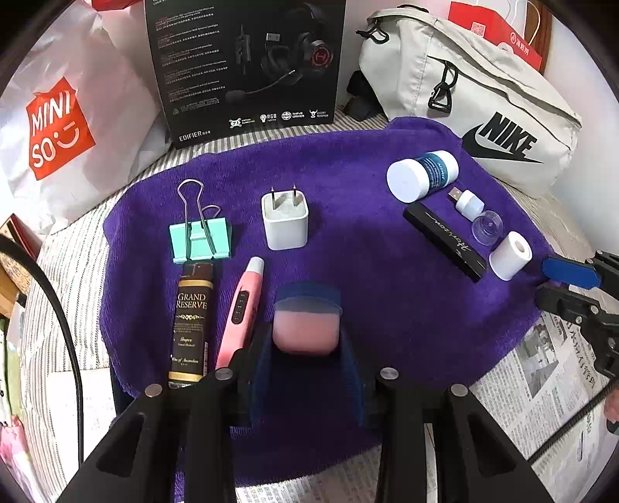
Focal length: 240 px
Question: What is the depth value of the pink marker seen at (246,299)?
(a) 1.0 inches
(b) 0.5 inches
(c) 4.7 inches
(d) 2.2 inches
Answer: c

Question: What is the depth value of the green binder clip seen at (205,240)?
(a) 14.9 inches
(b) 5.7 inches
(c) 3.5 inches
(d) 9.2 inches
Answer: b

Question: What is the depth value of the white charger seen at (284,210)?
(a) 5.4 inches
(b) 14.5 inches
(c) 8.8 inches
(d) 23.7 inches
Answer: a

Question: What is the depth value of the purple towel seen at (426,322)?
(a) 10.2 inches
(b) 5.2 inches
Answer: b

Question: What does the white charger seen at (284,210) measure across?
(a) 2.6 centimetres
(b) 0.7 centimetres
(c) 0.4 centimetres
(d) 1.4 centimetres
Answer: a

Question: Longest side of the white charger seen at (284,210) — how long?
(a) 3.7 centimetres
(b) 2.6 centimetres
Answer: a

